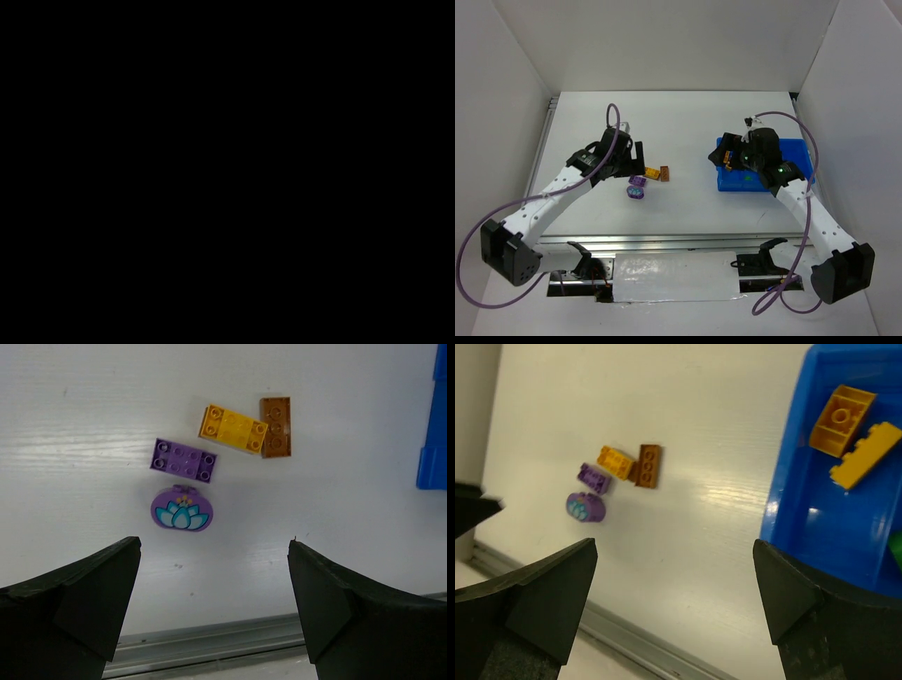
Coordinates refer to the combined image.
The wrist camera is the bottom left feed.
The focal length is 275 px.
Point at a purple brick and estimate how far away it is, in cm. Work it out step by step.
Pixel: (183, 460)
Endpoints: (154, 452), (212, 469)
Apparent span = sqrt((212 - 154)^2 + (469 - 452)^2) = 60 px
Actual span ≈ 6.1 cm
Depth = focal length * actual span / apparent span = 275 * 6.1 / 60 = 28.0 cm
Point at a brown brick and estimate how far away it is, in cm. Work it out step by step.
Pixel: (275, 426)
Endpoints: (275, 397), (275, 456)
Apparent span = 456 - 397 = 59 px
Actual span ≈ 6.3 cm
Depth = focal length * actual span / apparent span = 275 * 6.3 / 59 = 29.4 cm
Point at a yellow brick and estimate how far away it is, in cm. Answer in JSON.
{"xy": [233, 429], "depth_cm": 27.1}
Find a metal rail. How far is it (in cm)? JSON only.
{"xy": [209, 651], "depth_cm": 35.6}
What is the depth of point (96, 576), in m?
0.101
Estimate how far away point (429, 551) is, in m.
0.392
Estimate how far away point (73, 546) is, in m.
0.291
